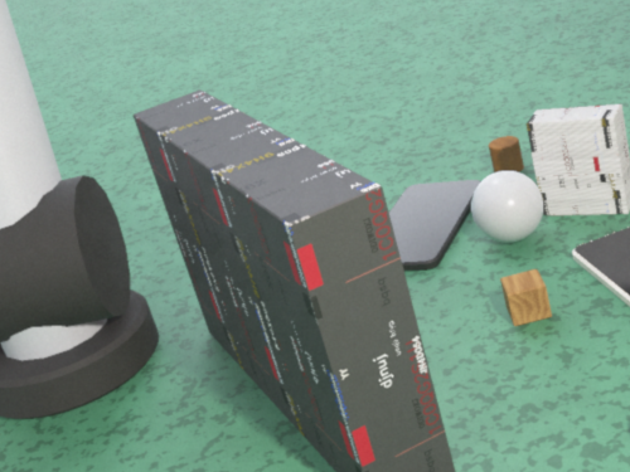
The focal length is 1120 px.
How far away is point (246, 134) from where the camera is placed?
69.7cm

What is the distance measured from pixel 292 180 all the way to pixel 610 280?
28.3 cm

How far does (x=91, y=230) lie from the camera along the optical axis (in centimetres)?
82.3

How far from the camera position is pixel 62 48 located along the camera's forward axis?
2.031 metres

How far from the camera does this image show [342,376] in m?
0.587

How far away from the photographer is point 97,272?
0.815 m

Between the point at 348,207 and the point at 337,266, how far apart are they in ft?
0.102

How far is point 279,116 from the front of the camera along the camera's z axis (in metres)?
1.341

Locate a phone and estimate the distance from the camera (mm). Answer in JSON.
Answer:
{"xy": [430, 220], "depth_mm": 940}

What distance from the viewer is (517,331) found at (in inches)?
29.88

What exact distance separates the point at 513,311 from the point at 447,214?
0.197 m

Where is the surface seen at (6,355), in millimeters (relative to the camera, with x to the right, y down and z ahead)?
(-231, 90, 853)

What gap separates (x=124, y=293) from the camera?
864 millimetres

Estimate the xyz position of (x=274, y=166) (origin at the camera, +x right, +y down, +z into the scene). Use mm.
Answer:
(-23, -39, 630)
